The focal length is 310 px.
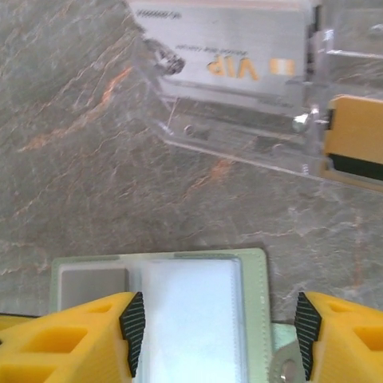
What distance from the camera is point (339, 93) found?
17.1cm

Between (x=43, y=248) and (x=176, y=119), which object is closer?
(x=176, y=119)

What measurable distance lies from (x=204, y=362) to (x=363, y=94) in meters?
0.176

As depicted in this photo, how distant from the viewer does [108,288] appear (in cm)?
21.2

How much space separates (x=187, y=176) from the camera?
206 millimetres

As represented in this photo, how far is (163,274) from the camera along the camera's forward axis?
198 millimetres

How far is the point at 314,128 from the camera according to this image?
0.575ft

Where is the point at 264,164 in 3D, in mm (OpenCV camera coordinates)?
(44, -16, 185)

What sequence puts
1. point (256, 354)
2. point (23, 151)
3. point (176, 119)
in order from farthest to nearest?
point (23, 151), point (176, 119), point (256, 354)

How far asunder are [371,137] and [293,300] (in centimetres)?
9.5

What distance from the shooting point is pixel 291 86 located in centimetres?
14.5

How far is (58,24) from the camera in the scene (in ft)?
0.919

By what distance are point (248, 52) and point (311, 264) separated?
115 millimetres

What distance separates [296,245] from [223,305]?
0.054 meters

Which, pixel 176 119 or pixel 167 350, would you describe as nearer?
pixel 167 350

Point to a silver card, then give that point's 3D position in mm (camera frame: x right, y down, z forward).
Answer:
[231, 56], at (20, -65, 149)

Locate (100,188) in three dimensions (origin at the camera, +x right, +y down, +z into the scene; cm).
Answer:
(-6.6, -0.2, 23.5)

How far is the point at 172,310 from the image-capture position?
19.0 centimetres
